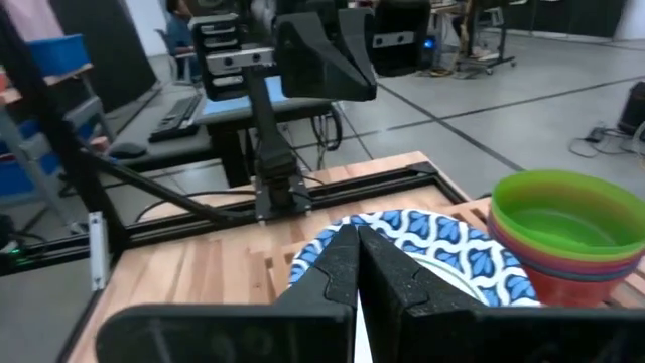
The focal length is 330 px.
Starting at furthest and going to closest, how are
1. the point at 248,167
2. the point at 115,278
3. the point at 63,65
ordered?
the point at 63,65
the point at 248,167
the point at 115,278

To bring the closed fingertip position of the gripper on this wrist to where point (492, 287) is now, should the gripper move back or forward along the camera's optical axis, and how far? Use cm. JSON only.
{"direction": "forward", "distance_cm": 15.0}

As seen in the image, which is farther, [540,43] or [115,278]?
[540,43]

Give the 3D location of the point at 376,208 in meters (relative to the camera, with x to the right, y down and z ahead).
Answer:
(0.111, 0.055, 0.743)

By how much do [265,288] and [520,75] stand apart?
5183 millimetres

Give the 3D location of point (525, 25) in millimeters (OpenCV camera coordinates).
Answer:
(3483, -2784, 5714)

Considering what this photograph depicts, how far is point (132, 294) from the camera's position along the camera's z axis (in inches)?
23.61

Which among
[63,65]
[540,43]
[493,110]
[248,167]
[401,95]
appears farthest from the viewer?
[540,43]

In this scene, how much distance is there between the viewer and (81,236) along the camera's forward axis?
2.438 feet

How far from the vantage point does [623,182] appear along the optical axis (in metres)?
2.183

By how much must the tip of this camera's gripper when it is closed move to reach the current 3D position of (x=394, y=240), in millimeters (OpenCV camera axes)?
(55, 37, 211)

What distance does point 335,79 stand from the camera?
0.699ft

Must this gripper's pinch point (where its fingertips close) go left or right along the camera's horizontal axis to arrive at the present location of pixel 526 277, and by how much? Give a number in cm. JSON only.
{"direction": "right", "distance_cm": 13.8}

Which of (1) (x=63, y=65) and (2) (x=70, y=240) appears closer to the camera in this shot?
(2) (x=70, y=240)

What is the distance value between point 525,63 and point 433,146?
319.6cm

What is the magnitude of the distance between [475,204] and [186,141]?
91.8 cm

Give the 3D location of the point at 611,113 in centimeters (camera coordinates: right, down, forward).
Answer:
(272.7, -67.8, 312.3)

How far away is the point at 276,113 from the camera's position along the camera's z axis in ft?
3.422

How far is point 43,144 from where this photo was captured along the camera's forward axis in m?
2.038

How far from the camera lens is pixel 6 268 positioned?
27.00 inches

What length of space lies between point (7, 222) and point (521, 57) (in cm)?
614.2

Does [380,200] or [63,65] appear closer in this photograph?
[380,200]

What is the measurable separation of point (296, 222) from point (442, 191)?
34.6 centimetres

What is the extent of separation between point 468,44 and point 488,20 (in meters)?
0.592

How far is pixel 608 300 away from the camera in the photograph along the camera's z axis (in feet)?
0.964

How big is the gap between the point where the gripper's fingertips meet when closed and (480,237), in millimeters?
215

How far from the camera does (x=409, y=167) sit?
84.7 cm
